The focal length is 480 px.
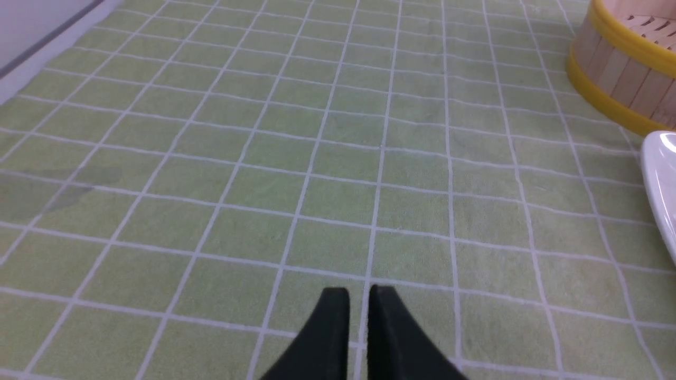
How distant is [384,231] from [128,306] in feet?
0.50

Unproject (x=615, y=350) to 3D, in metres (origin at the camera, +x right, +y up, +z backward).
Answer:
(0.143, -0.081, -0.251)

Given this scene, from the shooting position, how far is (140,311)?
25.1 cm

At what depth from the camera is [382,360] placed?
97mm

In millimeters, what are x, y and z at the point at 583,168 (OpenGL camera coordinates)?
(182, 21, -361)

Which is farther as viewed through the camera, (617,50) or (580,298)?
(617,50)

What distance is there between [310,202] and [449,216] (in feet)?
0.30

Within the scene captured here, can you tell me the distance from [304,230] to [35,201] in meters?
0.17

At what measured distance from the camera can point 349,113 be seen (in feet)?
1.30

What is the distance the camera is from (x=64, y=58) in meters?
0.42

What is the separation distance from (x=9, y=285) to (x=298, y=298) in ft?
0.51

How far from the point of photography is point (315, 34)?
0.50 metres

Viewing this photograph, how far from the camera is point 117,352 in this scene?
0.766ft

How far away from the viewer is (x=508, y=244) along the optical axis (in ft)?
0.98

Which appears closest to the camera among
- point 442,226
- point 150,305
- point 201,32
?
point 150,305

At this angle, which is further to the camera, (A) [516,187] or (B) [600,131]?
(B) [600,131]

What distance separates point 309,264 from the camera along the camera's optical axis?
27.9cm

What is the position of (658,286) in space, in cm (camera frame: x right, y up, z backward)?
(18.8, -5.4, -28.4)

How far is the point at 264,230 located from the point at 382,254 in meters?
0.07

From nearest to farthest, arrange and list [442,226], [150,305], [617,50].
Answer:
[150,305]
[442,226]
[617,50]

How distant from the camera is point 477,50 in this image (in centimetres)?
49.6

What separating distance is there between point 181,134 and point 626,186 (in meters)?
0.33

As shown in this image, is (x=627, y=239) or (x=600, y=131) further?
(x=600, y=131)
